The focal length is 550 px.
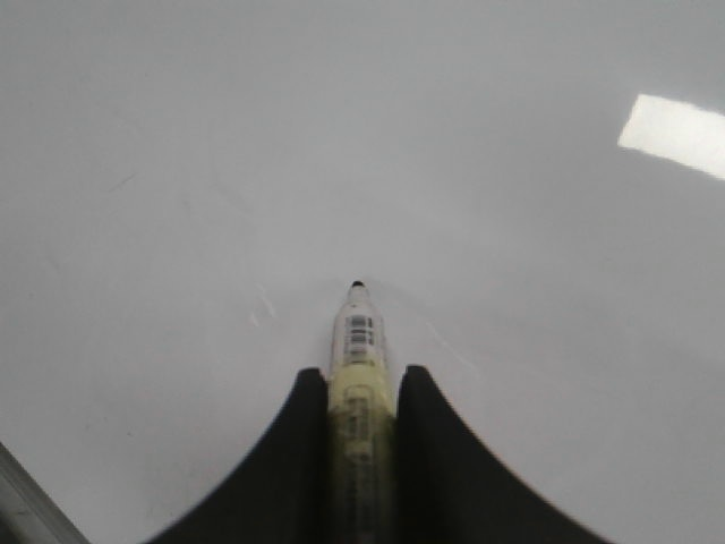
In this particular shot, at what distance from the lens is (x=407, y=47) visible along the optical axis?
0.670 feet

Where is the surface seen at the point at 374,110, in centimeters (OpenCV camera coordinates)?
(0.3, -5.5, 20.4)

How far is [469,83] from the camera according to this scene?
0.634ft

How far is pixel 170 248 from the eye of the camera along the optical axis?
22.6 centimetres

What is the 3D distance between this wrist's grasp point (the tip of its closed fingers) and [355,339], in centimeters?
4.9

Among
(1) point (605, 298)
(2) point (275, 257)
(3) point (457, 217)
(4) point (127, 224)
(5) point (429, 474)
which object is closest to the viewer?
(5) point (429, 474)

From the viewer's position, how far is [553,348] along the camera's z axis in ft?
0.555

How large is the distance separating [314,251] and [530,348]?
0.271 feet

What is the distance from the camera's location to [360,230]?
0.198 m

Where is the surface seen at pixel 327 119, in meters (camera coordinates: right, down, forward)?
(-0.015, -0.053, 0.211)

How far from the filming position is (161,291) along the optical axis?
0.737 feet

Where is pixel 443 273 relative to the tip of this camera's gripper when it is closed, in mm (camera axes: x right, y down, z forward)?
(25, -27, 68)

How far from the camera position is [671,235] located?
6.43 inches

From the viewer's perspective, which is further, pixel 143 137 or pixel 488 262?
pixel 143 137

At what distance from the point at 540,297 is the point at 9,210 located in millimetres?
242

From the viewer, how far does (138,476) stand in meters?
0.214

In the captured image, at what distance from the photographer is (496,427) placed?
0.171 m

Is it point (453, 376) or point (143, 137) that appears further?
point (143, 137)

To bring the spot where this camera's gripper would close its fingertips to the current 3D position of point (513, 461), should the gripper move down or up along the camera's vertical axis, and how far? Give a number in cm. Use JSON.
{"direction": "down", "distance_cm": 2.9}

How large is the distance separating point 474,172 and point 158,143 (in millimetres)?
136

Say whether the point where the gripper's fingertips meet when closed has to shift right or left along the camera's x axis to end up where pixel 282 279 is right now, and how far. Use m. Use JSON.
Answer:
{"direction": "left", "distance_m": 0.032}

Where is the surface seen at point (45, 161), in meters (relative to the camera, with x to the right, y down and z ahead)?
(-0.149, -0.046, 0.259)

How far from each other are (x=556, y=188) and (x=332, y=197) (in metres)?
0.078

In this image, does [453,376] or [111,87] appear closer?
[453,376]

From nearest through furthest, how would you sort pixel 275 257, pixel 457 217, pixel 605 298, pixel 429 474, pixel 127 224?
pixel 429 474 → pixel 605 298 → pixel 457 217 → pixel 275 257 → pixel 127 224

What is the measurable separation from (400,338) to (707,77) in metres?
0.123

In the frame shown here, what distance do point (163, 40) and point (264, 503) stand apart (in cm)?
22.9
